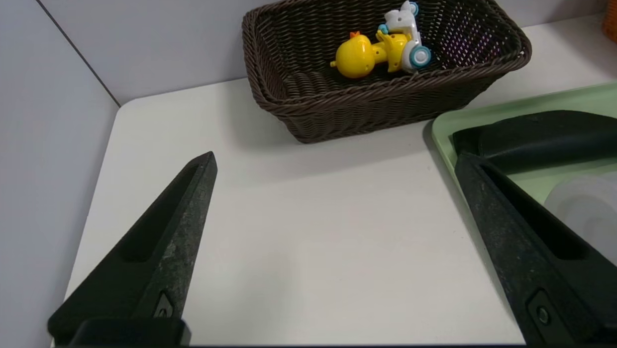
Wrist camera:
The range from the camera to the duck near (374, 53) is 433 mm.
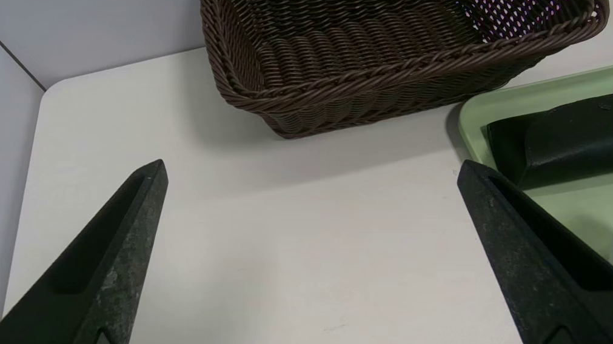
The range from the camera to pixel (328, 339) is 290 mm.
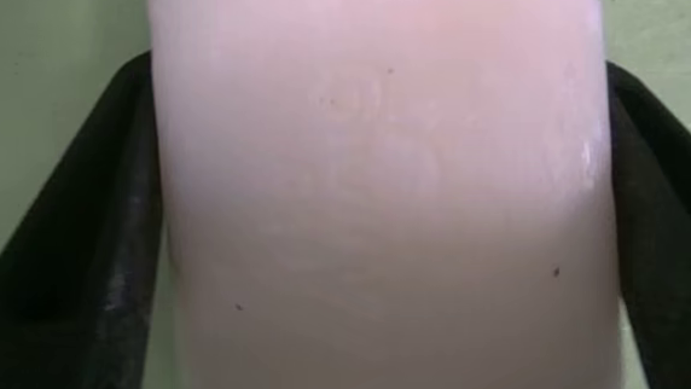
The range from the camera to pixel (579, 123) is 96 mm.
